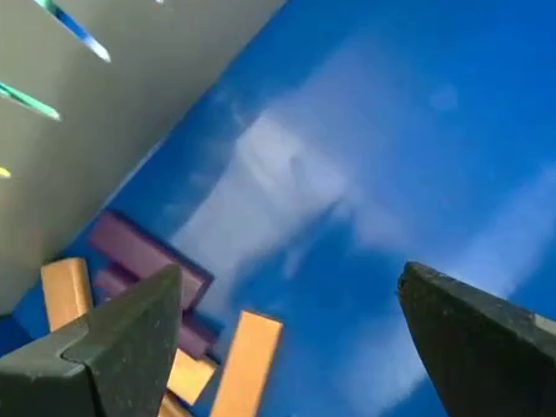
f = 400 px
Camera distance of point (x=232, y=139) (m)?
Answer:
around 0.248 m
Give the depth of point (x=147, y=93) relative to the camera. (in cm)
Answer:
around 20.2 cm
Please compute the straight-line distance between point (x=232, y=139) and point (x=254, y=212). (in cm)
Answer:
around 4.7 cm
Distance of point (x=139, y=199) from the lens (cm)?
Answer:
around 25.0 cm
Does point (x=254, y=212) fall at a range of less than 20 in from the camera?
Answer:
yes
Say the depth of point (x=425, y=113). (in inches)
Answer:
around 9.4 in
